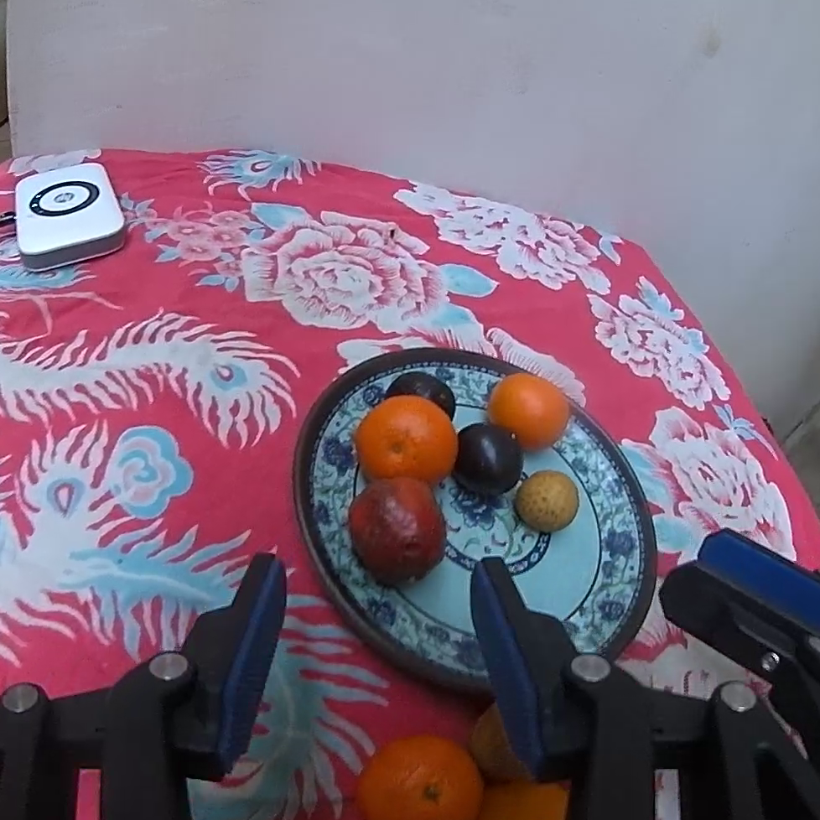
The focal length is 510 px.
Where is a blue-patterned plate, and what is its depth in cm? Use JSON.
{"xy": [598, 602], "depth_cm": 17.4}
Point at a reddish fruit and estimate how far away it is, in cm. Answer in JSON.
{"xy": [397, 528], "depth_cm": 14.5}
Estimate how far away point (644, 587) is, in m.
0.173
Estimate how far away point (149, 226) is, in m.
0.248
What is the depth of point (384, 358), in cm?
21.1
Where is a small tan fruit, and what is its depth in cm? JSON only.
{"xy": [547, 501], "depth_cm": 17.7}
